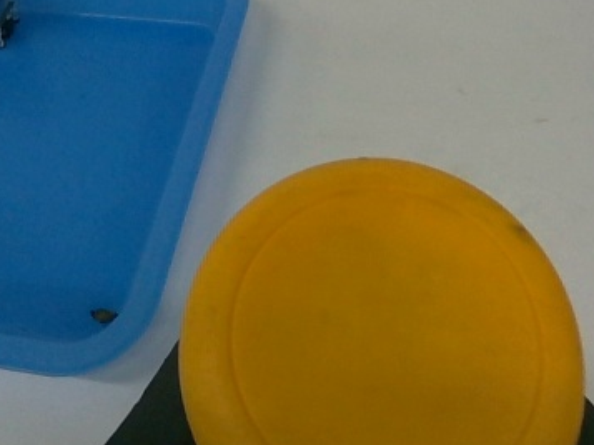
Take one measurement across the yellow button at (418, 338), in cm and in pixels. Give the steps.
Physical size ≈ 3.9 cm
Endpoints: (180, 338), (579, 338)
Apparent size = 579 - 180 = 399 px
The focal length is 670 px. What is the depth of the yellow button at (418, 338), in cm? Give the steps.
Depth = focal length × physical size / apparent size = 670 × 3.9 / 399 = 6.5 cm
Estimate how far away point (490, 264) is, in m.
0.066
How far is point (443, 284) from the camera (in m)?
0.065
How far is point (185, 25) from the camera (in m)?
0.427
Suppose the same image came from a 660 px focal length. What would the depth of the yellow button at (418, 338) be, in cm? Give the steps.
Depth = focal length × physical size / apparent size = 660 × 3.9 / 399 = 6.5 cm
